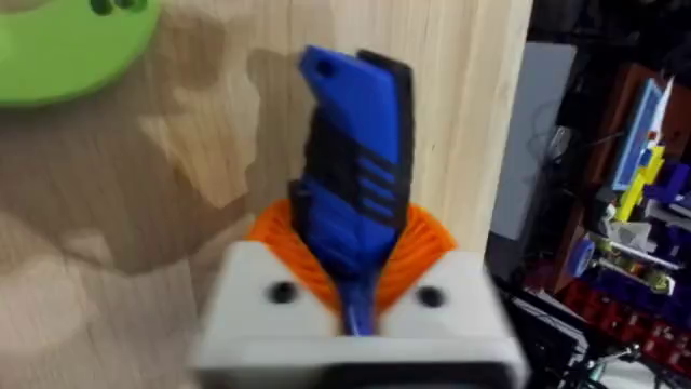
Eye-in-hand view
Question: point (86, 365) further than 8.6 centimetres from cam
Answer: yes

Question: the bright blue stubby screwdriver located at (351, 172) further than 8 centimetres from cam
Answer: yes

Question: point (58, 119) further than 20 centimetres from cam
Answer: no

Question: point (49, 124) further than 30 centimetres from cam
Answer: no

